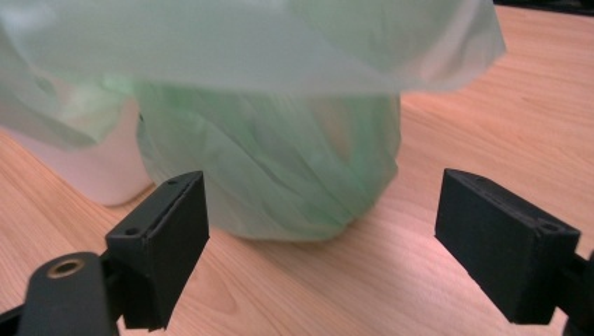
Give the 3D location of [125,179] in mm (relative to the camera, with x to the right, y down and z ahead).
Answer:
(-129, 9, 228)

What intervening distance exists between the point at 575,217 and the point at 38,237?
38.4cm

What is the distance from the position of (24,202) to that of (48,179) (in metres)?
0.02

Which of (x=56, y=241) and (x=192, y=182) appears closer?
(x=192, y=182)

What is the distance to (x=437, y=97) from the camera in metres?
0.29

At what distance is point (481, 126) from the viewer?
0.856ft

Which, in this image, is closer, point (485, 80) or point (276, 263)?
point (276, 263)

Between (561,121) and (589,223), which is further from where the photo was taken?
(561,121)

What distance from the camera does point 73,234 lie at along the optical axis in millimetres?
230

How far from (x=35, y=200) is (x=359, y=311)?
274 mm

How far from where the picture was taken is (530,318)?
6.8 cm

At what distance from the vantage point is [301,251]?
8.05 inches

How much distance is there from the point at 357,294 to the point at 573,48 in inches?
14.03

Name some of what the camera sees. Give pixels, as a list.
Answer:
- bag [294,161]

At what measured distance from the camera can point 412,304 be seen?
0.18 m

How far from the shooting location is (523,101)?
276 mm

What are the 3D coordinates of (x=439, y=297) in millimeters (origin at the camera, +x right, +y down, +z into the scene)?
(84, 76, 178)

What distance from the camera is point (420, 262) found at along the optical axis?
19.2cm
